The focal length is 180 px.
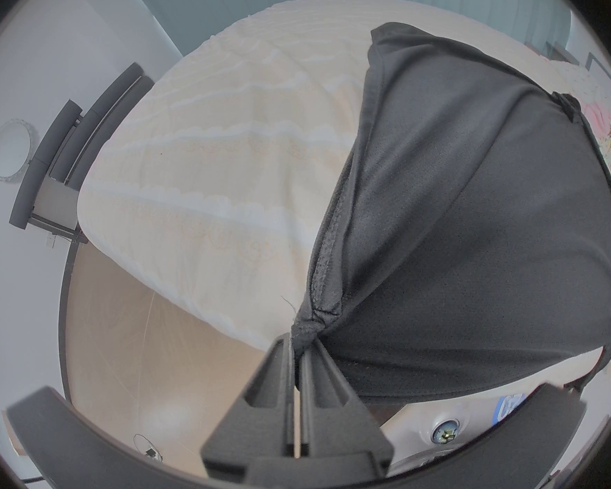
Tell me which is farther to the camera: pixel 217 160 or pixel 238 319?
pixel 217 160

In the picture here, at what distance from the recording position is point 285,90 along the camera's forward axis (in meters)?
0.146

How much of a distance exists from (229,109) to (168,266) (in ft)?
0.551

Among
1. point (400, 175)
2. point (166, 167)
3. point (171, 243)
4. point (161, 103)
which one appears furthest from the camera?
point (161, 103)

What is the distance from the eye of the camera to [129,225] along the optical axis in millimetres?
143

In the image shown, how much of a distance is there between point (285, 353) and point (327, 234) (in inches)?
2.45

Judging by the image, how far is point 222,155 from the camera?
134 millimetres

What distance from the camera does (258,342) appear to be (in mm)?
101

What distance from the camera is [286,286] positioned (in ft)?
0.318

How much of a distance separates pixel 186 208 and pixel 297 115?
0.119 metres

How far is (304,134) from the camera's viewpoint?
0.124m

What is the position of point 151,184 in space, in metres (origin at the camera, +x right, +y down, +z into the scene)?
(-0.163, -0.064, 0.147)

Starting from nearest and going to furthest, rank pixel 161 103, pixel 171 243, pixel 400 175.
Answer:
pixel 400 175 → pixel 171 243 → pixel 161 103

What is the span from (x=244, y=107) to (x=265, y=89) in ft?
0.113

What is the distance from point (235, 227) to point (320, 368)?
0.093 metres

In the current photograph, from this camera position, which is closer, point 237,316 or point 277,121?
point 237,316

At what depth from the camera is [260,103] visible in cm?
14.7

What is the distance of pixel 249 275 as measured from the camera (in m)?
0.103

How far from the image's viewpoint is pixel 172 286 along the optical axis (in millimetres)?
120

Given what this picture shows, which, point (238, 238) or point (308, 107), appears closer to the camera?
point (238, 238)

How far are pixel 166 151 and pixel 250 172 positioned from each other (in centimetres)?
13.6

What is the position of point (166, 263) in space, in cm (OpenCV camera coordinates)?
(-11.2, 1.5, 12.2)

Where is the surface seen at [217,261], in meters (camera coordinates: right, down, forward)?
(-0.057, 0.011, 0.110)
